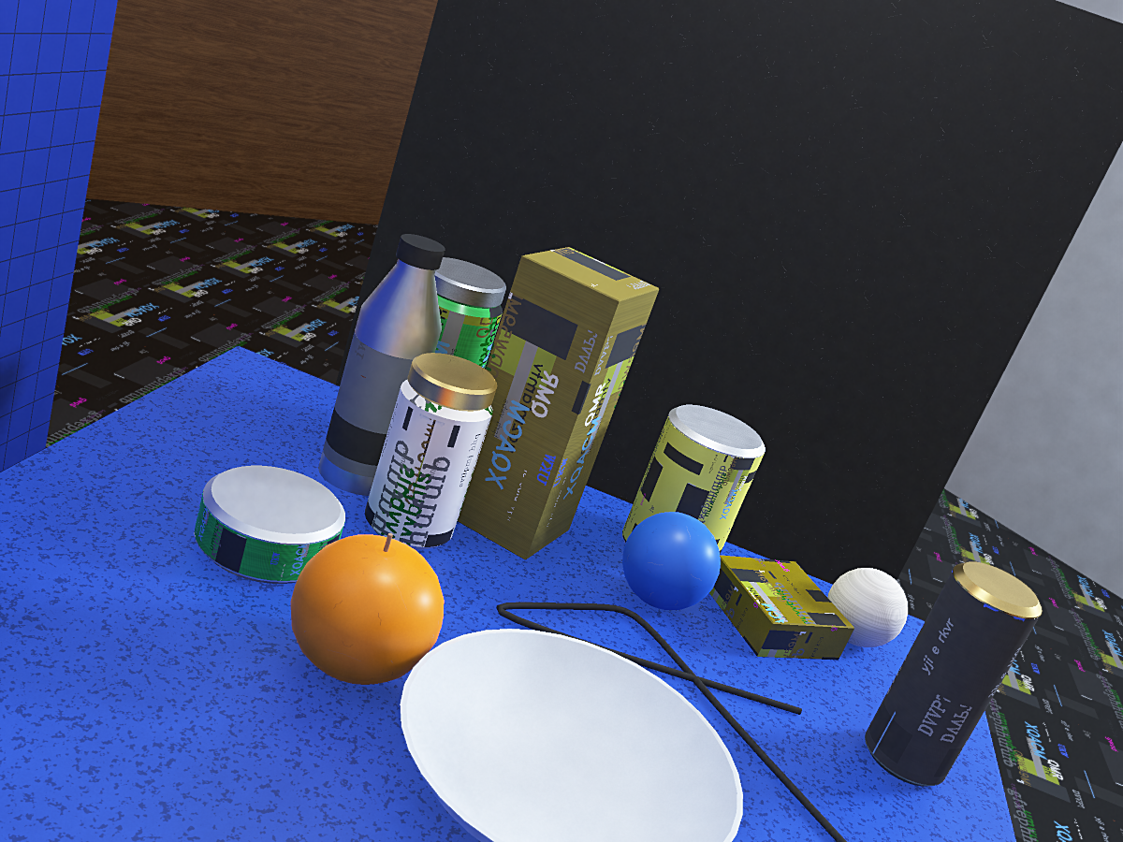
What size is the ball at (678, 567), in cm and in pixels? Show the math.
Actual span ~ 6.5 cm
Endpoints: (636, 526), (706, 595)
Apparent span = sqrt((706 - 636)**2 + (595 - 526)**2) = 98 px
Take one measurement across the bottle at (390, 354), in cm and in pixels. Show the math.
Actual span ~ 18.4 cm
Endpoints: (351, 492), (424, 237)
Apparent span = sqrt((424 - 351)**2 + (492 - 237)**2) = 265 px
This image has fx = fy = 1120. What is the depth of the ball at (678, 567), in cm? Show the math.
Depth = focal length * actual span / apparent span = 1120 * 6.5 / 98 = 74.3 cm
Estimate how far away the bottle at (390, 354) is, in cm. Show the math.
Depth = focal length * actual span / apparent span = 1120 * 18.4 / 265 = 77.8 cm
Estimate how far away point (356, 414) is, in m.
0.759
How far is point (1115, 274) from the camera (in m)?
3.682
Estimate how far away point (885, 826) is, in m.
0.635
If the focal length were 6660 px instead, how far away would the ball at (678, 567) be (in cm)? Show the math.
Depth = focal length * actual span / apparent span = 6660 * 6.5 / 98 = 441.7 cm
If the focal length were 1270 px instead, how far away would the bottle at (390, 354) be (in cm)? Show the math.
Depth = focal length * actual span / apparent span = 1270 * 18.4 / 265 = 88.2 cm
